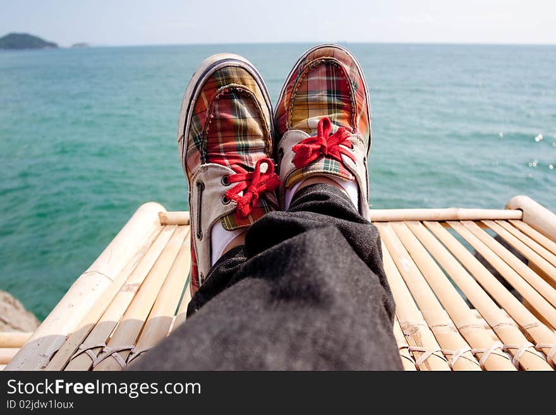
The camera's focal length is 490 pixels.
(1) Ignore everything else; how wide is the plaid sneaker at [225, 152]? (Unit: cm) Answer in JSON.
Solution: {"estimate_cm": 10.3}
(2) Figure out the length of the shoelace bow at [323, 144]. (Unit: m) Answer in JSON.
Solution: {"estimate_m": 0.070}
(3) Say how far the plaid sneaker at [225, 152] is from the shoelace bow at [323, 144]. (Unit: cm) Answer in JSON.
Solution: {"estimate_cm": 10.9}
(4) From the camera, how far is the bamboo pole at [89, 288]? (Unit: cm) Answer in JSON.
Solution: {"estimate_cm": 50.8}
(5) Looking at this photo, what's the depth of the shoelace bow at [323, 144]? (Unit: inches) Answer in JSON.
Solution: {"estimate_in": 20.9}
